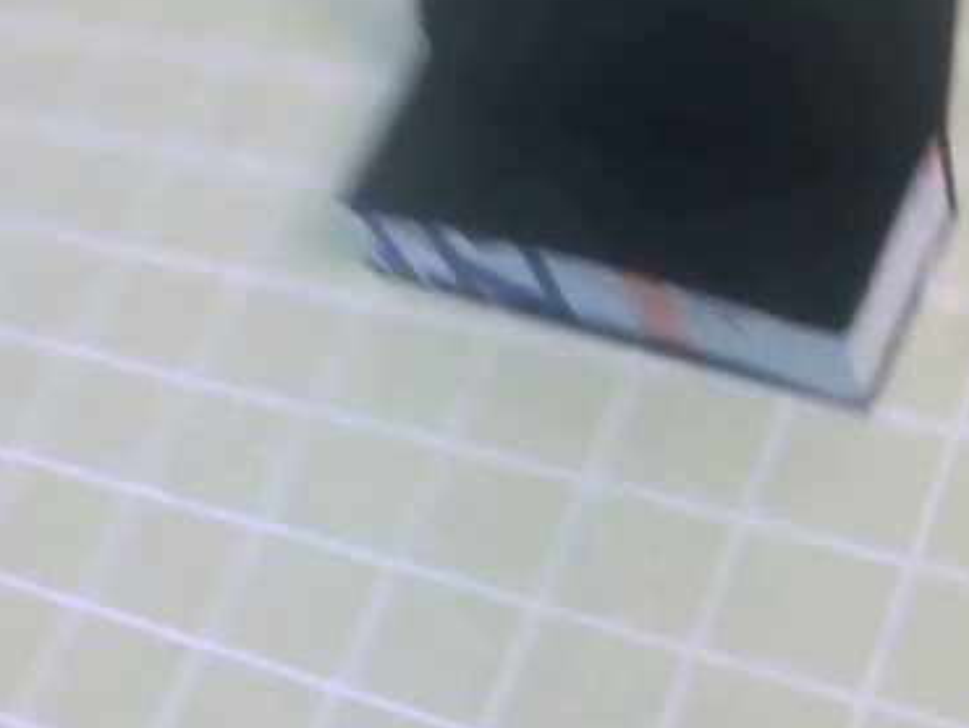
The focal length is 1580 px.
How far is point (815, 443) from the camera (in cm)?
45.1
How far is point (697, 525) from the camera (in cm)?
44.9
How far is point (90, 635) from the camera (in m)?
0.489
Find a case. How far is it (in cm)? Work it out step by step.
Location: (676, 108)
Edges: (386, 128), (949, 152)
Size in pixels = sqrt((949 - 386)**2 + (152 - 128)**2) = 564 px
Physical size ~ 16.9 cm
Depth = focal length * physical size / size in pixels = 1580 * 16.9 / 564 = 47.3 cm
